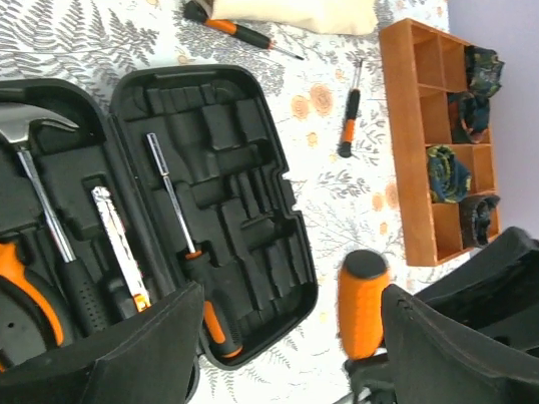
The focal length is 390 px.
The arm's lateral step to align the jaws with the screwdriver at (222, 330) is 6.2 centimetres to the left.
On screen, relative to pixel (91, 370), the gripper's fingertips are higher.
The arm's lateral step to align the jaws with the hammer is 17.6 centimetres to the left.
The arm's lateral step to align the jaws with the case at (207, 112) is 7.5 centimetres to the left.
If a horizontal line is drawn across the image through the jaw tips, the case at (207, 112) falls above it.
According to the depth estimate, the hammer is 23.8 centimetres from the camera.
